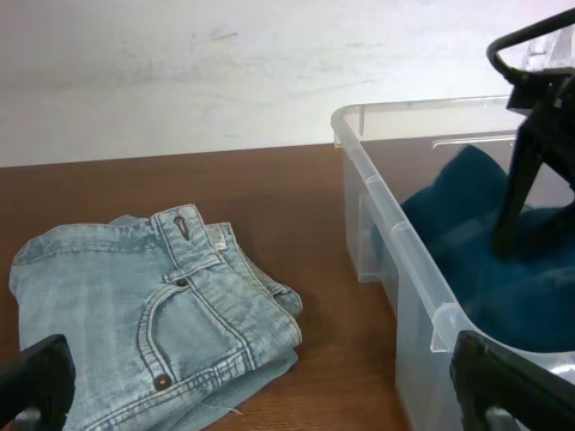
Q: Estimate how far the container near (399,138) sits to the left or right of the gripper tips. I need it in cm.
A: right by 12.3
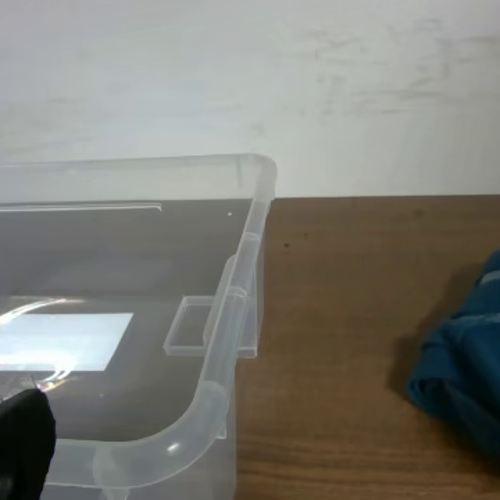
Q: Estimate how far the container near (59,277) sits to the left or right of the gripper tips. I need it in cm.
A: left by 19.4
